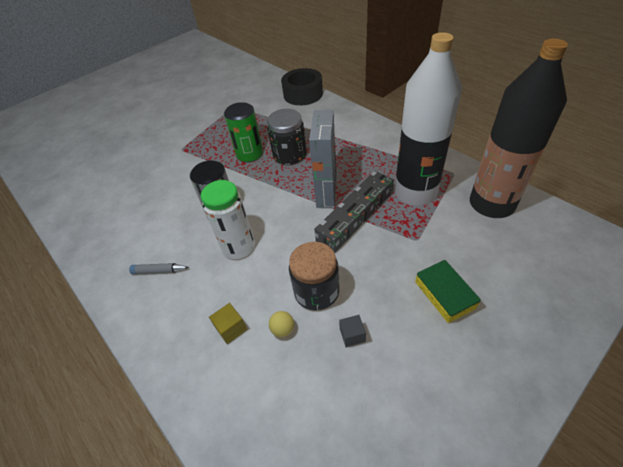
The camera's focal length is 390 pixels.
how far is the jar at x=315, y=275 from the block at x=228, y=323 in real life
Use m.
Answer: My estimate is 0.156 meters.
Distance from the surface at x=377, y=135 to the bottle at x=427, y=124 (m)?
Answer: Around 0.312 meters.
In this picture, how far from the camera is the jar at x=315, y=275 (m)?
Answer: That's 0.576 meters.
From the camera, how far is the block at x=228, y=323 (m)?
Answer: It's 0.599 meters away.
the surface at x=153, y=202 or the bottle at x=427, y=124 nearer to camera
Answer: Going with the bottle at x=427, y=124.
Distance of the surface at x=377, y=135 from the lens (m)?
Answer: Looks like 0.937 meters.
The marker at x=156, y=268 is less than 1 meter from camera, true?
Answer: yes
